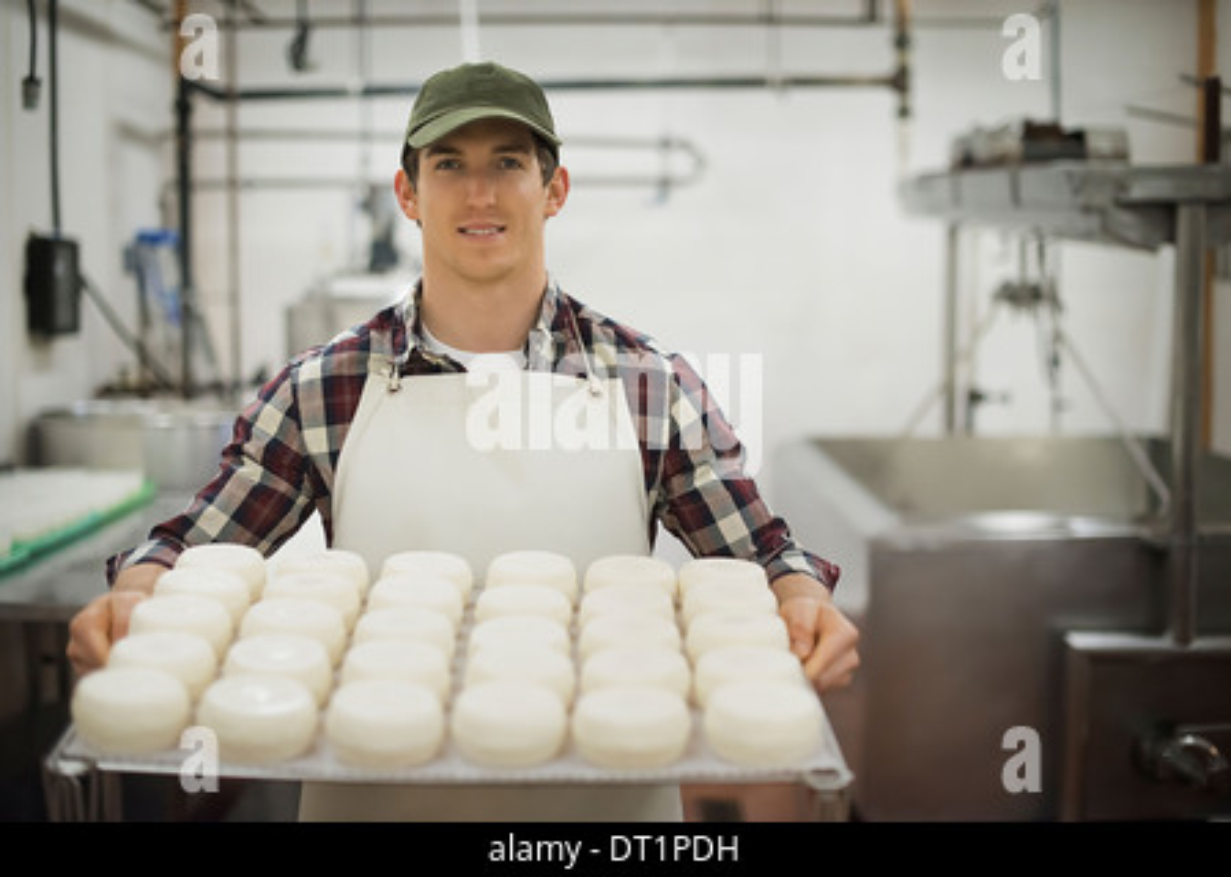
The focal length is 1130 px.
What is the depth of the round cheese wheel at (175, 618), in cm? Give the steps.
Edge pixels: (132, 610), (233, 636)
Actual span ≈ 10.7 cm
Span in pixels = √((233 − 132)² + (636 − 610)²) = 104 px
Depth = focal length × actual span / span in pixels = 1130 × 10.7 / 104 = 116.3 cm
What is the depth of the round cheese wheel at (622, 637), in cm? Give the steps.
Edge pixels: (576, 640), (679, 632)
Actual span ≈ 10.8 cm
Span in pixels = √((679 − 576)² + (640 − 632)²) = 103 px
Depth = focal length × actual span / span in pixels = 1130 × 10.8 / 103 = 118.5 cm
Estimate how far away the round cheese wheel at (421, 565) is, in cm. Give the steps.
Edge pixels: (384, 559), (474, 585)
Actual span ≈ 10.9 cm
Span in pixels = √((474 − 384)² + (585 − 559)²) = 94 px
Depth = focal length × actual span / span in pixels = 1130 × 10.9 / 94 = 131.0 cm
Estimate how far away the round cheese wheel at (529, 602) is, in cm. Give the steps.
Edge pixels: (475, 603), (572, 607)
Actual span ≈ 10.6 cm
Span in pixels = √((572 − 475)² + (607 − 603)²) = 97 px
Depth = focal length × actual span / span in pixels = 1130 × 10.6 / 97 = 123.5 cm
